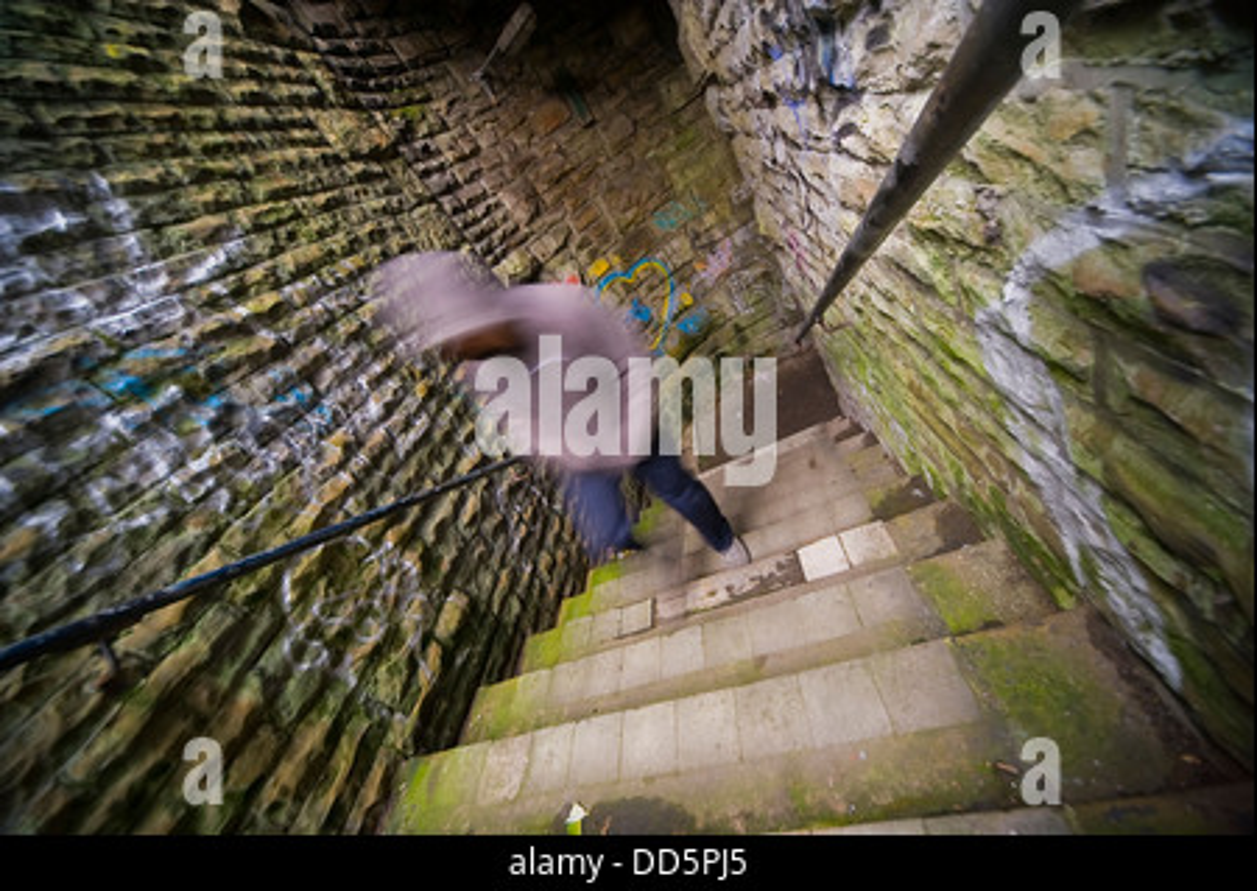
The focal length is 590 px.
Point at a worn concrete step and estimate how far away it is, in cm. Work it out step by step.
Position in the image: (844, 741)
Edges: (400, 800), (1171, 708)
Size in the image = √((1171 - 400)² + (800 - 708)²) = 776 px
True size ≈ 145.0 cm
Distance = focal length × true size / size in the image = 590 × 145.0 / 776 = 110.2 cm
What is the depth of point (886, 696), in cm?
112.7
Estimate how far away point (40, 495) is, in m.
1.199
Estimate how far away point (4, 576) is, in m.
1.111
